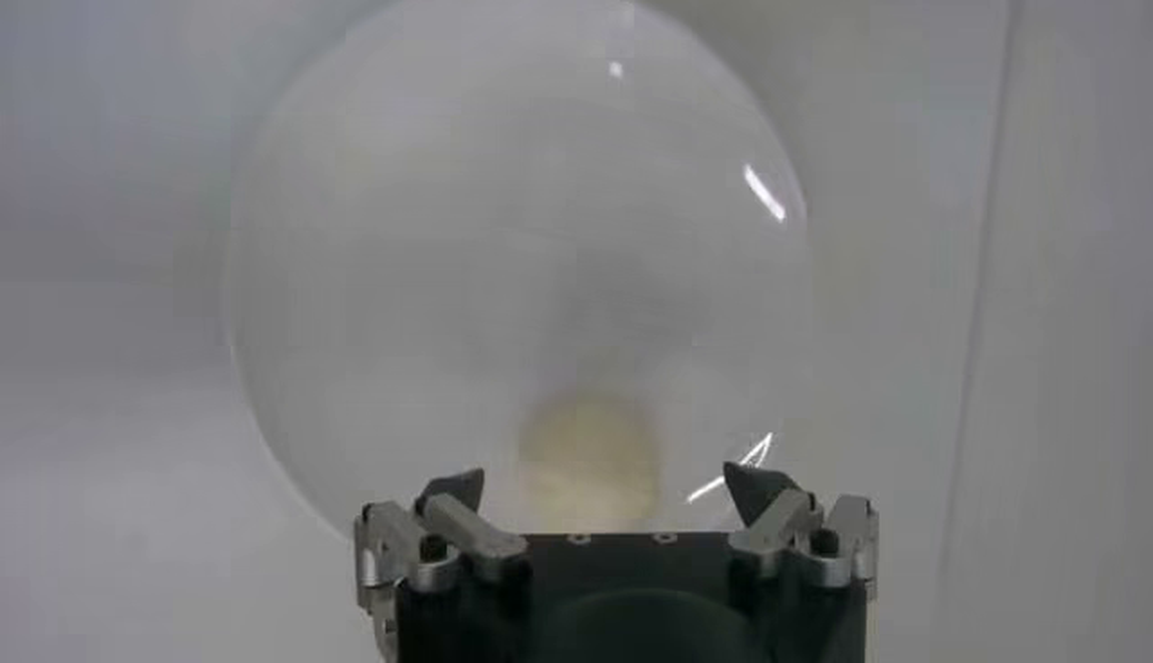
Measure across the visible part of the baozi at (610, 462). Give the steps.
Physical span ≈ 7.9 cm
Endpoints: (523, 466), (658, 460)
Apparent span = √((658 − 523)² + (466 − 460)²) = 135 px
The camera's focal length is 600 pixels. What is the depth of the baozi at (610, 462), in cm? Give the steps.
Depth = focal length × physical span / apparent span = 600 × 7.9 / 135 = 35.1 cm
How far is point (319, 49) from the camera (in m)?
0.28
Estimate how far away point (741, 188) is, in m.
0.34
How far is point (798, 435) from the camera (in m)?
0.38
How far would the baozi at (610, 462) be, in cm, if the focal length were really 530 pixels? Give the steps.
Depth = focal length × physical span / apparent span = 530 × 7.9 / 135 = 31.0 cm
